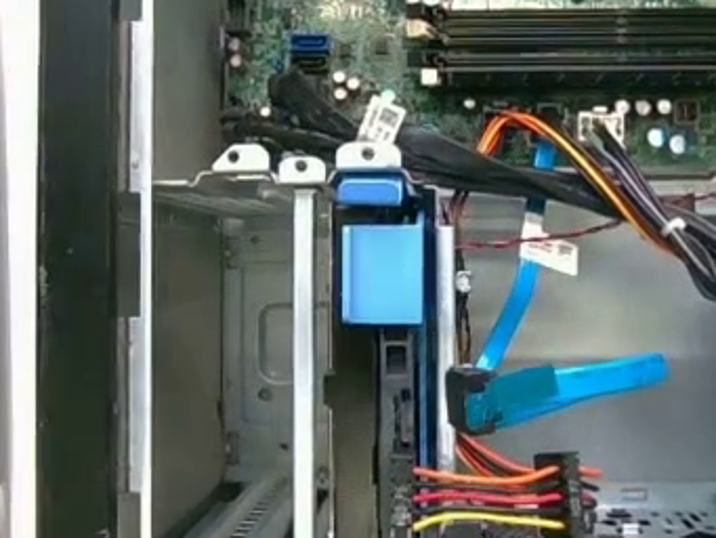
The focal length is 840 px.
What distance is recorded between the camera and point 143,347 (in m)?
0.219

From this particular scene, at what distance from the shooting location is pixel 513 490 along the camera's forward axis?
0.731ft

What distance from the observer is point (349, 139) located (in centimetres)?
30.1

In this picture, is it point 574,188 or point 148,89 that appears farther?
point 574,188

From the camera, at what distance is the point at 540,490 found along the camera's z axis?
0.226 metres

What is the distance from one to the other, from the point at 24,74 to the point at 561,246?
26.2 cm

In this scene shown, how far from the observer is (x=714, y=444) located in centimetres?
36.3

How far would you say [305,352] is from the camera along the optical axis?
22.7 cm

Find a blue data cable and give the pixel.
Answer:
(546, 391)

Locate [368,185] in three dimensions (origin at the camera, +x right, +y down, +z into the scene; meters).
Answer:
(0.003, -0.022, 0.216)

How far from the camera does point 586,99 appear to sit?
0.346m

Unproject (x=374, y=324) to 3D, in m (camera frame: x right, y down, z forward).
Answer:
(0.005, 0.015, 0.226)

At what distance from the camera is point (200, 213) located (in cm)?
33.8

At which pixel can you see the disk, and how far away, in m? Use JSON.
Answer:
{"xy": [389, 280], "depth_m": 0.221}

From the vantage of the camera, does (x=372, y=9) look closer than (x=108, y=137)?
No

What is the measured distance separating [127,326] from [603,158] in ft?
0.610

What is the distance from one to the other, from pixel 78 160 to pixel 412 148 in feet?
0.396

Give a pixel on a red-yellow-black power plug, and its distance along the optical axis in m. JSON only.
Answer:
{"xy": [546, 492], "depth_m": 0.227}

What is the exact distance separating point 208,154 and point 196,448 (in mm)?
114

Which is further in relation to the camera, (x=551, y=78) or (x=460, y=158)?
(x=551, y=78)
